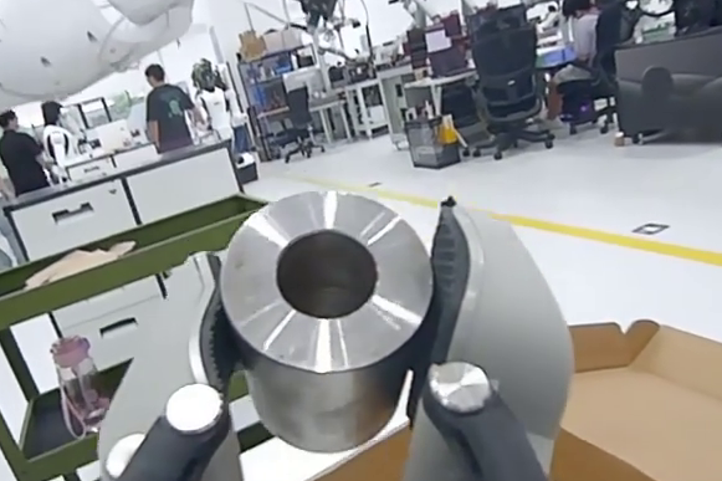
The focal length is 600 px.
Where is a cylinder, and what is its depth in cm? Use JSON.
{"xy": [321, 351], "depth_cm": 10.5}
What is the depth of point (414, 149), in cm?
471.7
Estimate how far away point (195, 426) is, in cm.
8.4
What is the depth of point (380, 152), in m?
5.711
